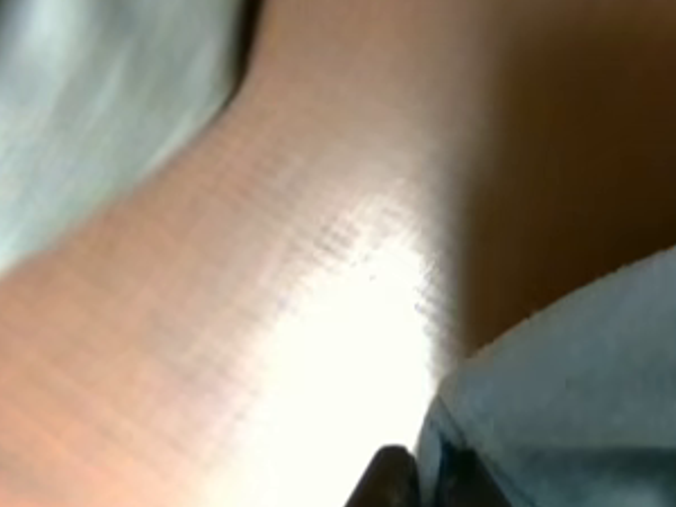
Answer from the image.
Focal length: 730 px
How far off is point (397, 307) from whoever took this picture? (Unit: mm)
124 millimeters.
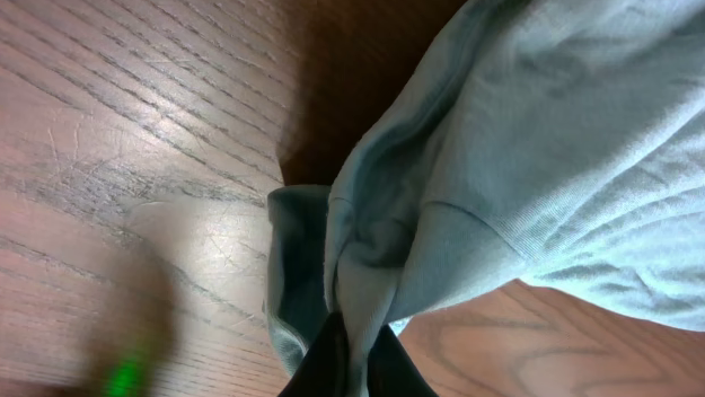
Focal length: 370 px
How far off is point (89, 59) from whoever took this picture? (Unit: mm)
128 millimeters.
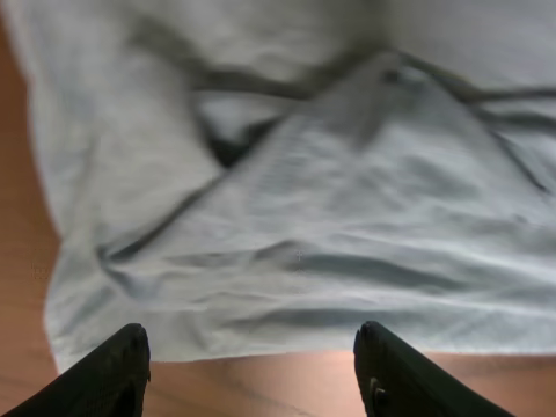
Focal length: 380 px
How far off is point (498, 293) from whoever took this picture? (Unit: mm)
179 millimeters.
